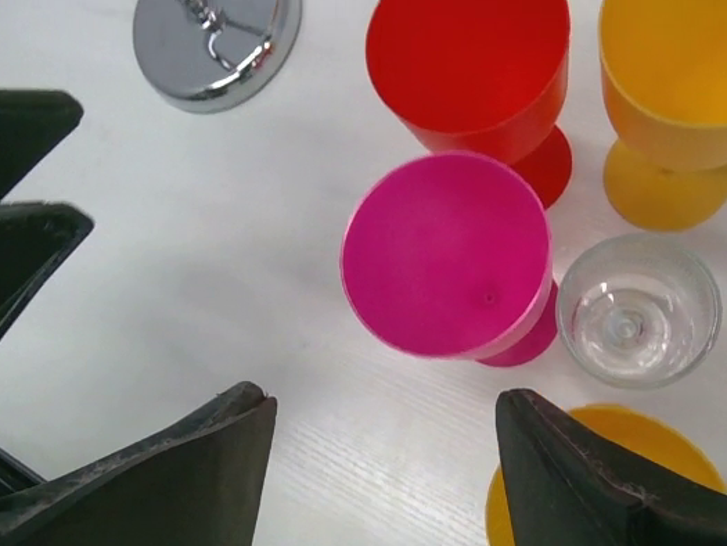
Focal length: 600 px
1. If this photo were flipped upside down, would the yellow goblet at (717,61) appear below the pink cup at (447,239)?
Yes.
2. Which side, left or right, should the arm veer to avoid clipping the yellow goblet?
Left.
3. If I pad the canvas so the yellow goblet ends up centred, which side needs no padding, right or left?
Left.
